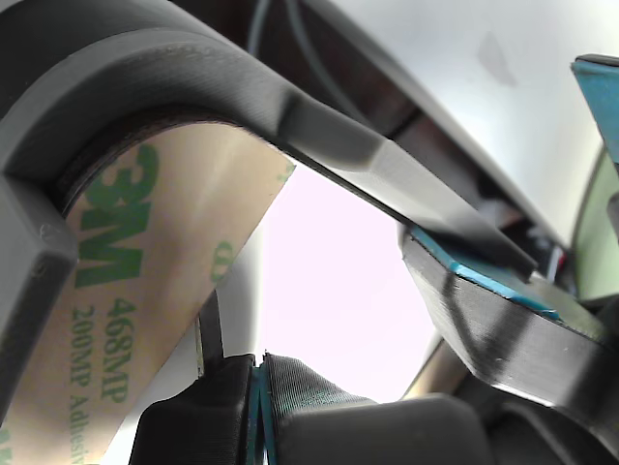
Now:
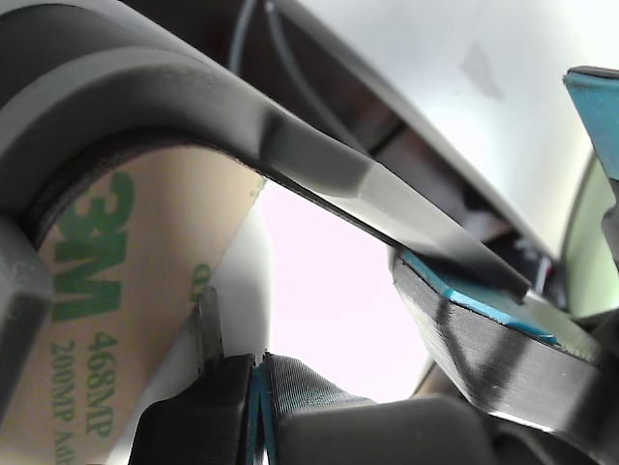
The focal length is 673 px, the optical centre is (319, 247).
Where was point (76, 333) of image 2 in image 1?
[98, 299]
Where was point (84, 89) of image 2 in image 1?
[112, 66]
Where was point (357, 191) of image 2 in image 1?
[368, 165]
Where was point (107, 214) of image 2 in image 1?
[133, 185]
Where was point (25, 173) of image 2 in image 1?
[54, 145]
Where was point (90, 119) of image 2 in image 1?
[117, 95]
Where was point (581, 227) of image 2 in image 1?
[593, 218]
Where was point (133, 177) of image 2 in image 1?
[159, 150]
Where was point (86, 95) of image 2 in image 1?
[114, 72]
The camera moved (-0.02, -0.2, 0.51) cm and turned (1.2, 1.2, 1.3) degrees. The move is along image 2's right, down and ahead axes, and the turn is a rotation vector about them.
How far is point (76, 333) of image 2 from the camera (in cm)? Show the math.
In image 1: (98, 299)
Lens distortion: too large to triangulate
Depth by eye ≈ 9.5 cm
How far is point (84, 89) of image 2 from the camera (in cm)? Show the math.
In image 1: (112, 66)
Lens distortion: too large to triangulate
Depth by eye ≈ 8.5 cm
